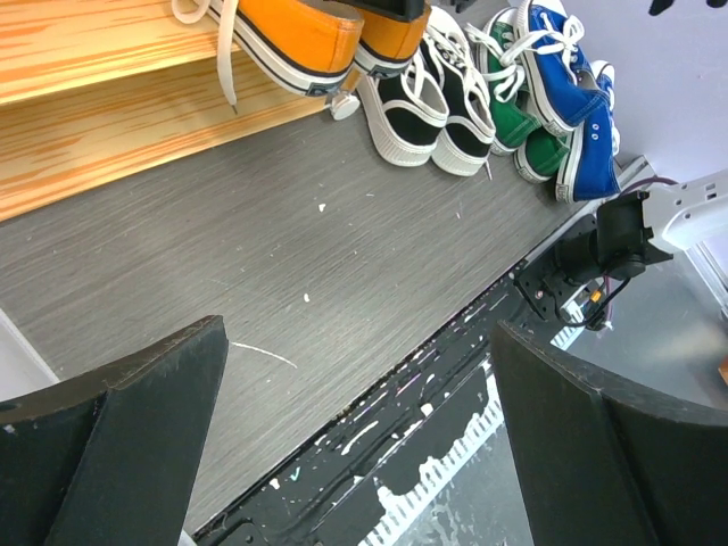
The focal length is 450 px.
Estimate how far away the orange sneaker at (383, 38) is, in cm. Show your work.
True size ≈ 3.9 cm
Edge pixels: (361, 36), (419, 42)
Size in the image = √((419 - 361)² + (42 - 36)²) = 58 px
Distance = focal length · true size / size in the image = 450 · 3.9 / 58 = 30.3 cm
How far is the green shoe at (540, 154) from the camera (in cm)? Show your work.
True size ≈ 6.7 cm
Edge pixels: (527, 180), (551, 135)
Size in the image = √((551 - 527)² + (180 - 135)²) = 51 px
Distance = focal length · true size / size in the image = 450 · 6.7 / 51 = 59.1 cm
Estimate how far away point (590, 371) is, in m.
0.099
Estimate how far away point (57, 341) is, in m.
0.371
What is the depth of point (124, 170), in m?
0.415
